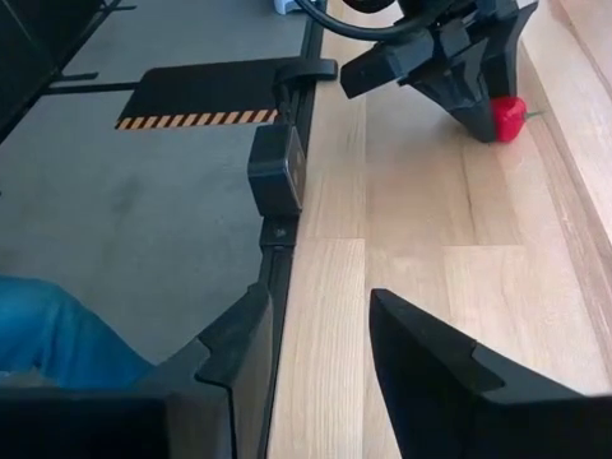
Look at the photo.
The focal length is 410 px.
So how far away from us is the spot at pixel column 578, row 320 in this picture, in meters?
0.219 m.
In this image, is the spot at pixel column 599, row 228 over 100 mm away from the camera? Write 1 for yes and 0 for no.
1
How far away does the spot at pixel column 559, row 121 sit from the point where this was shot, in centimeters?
31.3 cm.
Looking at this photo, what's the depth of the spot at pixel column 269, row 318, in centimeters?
9.1 cm.
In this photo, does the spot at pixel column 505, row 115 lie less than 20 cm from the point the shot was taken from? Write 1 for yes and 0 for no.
0
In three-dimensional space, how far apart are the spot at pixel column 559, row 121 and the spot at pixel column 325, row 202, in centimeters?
18.4 cm.
